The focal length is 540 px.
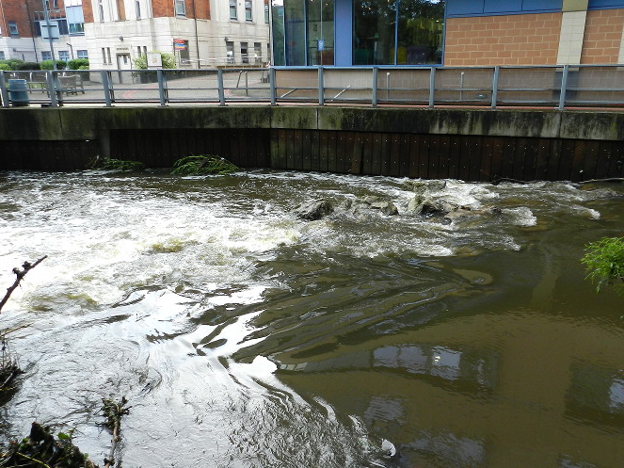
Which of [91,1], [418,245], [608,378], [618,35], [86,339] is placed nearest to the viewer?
[608,378]

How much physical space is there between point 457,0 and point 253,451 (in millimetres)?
14965

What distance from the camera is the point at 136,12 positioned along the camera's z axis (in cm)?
4219

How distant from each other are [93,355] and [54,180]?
34.1 ft

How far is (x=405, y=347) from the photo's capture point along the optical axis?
5.37 meters

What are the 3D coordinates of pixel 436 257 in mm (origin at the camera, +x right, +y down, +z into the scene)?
(1805, 342, 7838)

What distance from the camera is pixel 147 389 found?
4880mm

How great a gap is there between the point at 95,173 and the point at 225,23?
110 ft

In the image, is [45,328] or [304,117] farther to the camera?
[304,117]

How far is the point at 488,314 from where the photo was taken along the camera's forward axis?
19.7 ft

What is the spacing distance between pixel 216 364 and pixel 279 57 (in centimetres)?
1428

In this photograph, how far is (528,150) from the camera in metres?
12.7

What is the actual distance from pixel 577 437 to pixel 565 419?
0.21 metres

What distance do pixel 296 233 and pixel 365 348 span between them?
4.14 meters

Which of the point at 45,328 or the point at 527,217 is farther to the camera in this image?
the point at 527,217

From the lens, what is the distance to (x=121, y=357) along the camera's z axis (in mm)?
5451

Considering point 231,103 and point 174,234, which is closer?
point 174,234

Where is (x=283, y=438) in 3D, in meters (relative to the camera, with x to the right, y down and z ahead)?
(-0.22, 1.57, 4.18)

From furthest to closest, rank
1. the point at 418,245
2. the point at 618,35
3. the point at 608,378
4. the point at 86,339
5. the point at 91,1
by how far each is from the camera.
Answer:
the point at 91,1 > the point at 618,35 > the point at 418,245 > the point at 86,339 > the point at 608,378

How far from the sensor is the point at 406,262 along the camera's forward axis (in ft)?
25.3

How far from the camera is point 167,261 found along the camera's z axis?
8.05m

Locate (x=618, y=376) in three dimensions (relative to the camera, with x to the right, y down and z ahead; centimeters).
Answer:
(274, 127, 478)

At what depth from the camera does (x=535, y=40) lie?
14.9 metres
